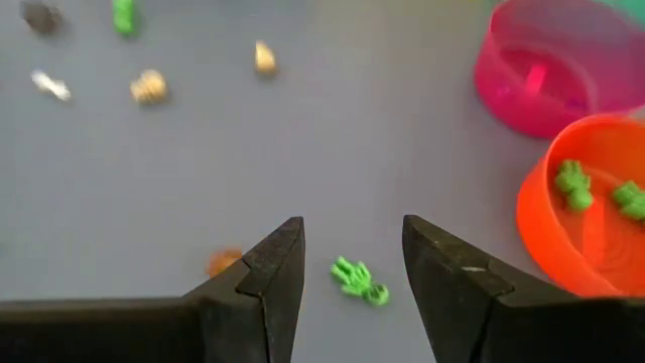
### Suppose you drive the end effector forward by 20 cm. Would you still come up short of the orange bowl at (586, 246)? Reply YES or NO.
NO

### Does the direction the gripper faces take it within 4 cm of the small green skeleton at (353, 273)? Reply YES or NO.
NO

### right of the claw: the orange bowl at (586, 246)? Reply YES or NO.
YES

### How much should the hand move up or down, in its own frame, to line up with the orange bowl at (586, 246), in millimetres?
57 mm down

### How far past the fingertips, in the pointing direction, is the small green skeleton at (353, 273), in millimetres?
around 61 mm

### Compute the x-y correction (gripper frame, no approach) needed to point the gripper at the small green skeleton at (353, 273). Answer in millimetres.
7 mm right and 61 mm down

